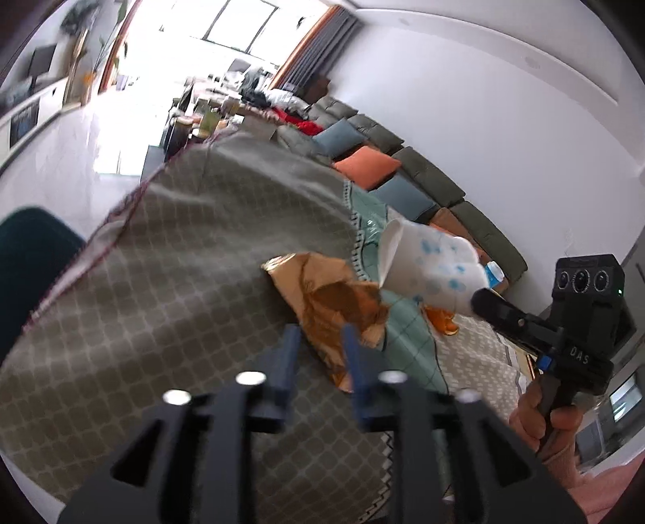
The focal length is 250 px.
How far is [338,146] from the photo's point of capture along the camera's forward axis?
2043 millimetres

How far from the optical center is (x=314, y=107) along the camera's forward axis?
100.96 inches

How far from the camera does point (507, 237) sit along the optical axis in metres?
1.44

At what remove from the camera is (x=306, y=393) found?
0.436 ft

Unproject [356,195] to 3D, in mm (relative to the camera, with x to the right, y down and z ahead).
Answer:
(57, -124, 410)

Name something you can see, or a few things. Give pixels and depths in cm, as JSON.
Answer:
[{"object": "checked tablecloth", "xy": [182, 262], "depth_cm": 13.6}, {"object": "crushed paper cup", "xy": [427, 262], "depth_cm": 15.1}, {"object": "crumpled brown snack wrapper", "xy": [331, 298], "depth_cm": 15.7}]

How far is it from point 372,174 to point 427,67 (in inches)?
63.24

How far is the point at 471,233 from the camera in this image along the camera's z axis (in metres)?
1.45

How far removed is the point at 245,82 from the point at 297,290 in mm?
4264

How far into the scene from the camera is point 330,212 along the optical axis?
28.2 centimetres

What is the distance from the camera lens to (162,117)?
1132 millimetres

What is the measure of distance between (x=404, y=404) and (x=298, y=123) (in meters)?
2.71

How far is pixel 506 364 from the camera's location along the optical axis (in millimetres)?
322

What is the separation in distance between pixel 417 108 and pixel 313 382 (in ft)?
8.57

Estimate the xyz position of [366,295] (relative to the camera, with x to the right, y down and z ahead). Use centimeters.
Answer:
(2.8, 1.8, 16.1)

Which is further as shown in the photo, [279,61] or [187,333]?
[279,61]

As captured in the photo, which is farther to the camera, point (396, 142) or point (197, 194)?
point (396, 142)

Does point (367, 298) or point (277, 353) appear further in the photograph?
point (367, 298)
